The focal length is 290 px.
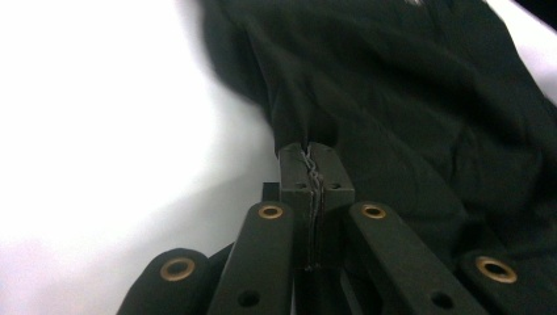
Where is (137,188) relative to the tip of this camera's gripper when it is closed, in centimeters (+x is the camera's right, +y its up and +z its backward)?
(-8.2, -0.8, -3.2)

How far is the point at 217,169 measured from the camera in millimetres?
161

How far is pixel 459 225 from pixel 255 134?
14.3 centimetres

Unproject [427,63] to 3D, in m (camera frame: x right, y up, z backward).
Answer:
(0.120, 0.076, -0.228)

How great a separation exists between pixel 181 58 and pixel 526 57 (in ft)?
1.21

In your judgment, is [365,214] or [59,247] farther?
[59,247]

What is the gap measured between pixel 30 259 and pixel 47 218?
18 mm

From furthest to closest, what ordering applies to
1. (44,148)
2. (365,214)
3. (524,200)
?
1. (524,200)
2. (44,148)
3. (365,214)

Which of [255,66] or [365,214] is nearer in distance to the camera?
[365,214]

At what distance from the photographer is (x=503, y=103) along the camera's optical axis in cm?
22.8

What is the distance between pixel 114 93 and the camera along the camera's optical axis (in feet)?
0.56

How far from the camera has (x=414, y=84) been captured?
0.750 feet

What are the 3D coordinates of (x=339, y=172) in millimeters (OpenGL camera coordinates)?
(20, -5, -94)

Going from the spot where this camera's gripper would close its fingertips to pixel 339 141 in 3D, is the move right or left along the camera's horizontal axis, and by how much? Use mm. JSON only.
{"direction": "right", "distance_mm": 30}

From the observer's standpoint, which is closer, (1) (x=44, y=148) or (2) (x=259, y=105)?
(1) (x=44, y=148)

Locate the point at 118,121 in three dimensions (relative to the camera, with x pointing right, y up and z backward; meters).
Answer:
(-0.092, 0.021, -0.163)

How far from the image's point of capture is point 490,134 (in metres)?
0.23

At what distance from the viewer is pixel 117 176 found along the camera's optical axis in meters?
0.15

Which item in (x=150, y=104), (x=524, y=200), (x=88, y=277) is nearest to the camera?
(x=88, y=277)

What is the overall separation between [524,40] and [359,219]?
0.41 m

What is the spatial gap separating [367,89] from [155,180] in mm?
164

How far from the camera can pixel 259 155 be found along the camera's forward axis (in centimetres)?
17.3

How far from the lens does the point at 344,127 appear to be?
192mm

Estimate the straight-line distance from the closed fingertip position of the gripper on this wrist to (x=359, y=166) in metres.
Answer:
0.08

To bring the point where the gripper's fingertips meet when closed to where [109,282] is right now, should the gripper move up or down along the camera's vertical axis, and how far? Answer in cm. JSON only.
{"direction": "down", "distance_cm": 4.6}

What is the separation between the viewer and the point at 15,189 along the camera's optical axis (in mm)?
132

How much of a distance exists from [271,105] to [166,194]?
0.264 feet
